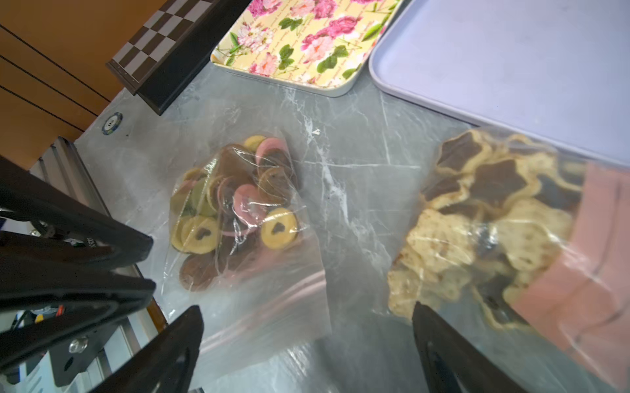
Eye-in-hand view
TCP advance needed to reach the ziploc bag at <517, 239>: 2.1 cm.
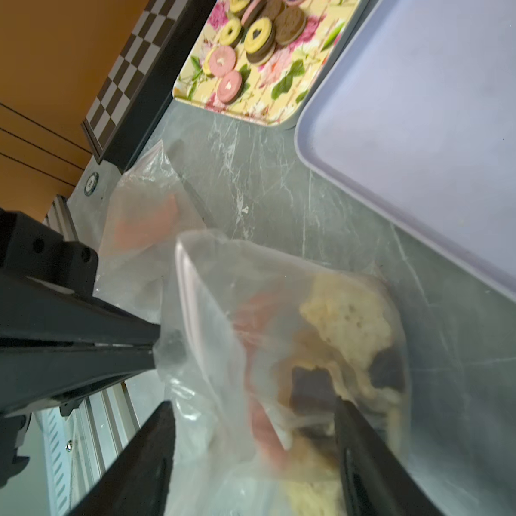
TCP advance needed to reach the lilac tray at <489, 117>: 10.4 cm.
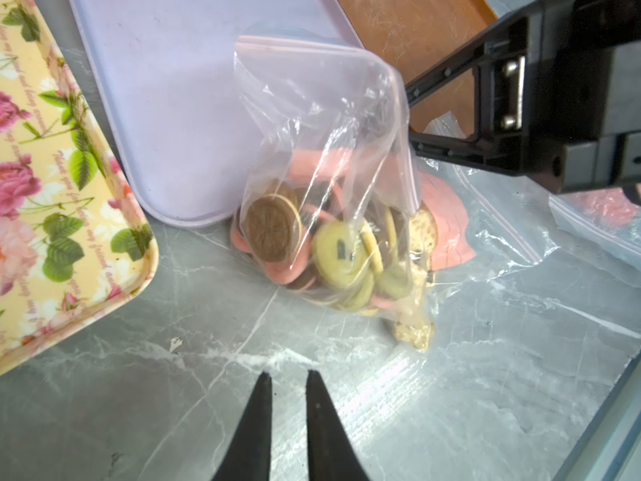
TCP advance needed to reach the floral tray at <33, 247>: 6.6 cm.
